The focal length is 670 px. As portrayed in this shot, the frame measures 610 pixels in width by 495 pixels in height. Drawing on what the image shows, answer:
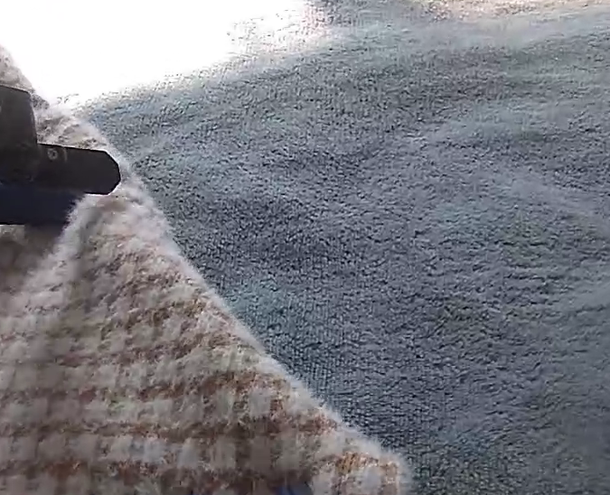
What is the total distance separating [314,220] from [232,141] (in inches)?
2.86

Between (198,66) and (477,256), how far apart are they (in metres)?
0.212

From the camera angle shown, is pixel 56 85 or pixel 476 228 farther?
pixel 56 85

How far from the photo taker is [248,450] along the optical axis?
5.64 inches

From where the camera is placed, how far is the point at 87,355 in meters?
0.174

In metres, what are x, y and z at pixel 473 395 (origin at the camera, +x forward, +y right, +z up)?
(0.173, 0.045, -0.038)

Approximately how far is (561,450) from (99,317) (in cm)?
12.8

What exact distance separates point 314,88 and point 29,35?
0.291m

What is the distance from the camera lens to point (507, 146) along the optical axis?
0.846 feet

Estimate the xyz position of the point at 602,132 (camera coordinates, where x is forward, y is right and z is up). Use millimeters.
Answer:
(258, 122, 51)

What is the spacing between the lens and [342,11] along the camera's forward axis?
15.32 inches

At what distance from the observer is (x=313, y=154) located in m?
0.273

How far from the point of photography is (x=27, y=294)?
8.09 inches

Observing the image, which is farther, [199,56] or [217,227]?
[199,56]

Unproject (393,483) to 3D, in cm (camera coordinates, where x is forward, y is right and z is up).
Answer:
(13.6, 1.9, -4.9)

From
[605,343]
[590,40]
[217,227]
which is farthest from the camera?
[590,40]

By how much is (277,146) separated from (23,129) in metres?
0.138

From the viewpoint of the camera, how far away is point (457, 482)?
6.00 inches

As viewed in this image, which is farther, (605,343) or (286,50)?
(286,50)

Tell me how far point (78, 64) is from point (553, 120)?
289 mm

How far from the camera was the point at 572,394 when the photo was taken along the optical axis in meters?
0.168

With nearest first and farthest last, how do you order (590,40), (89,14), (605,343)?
1. (605,343)
2. (590,40)
3. (89,14)

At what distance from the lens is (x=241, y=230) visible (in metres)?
0.242
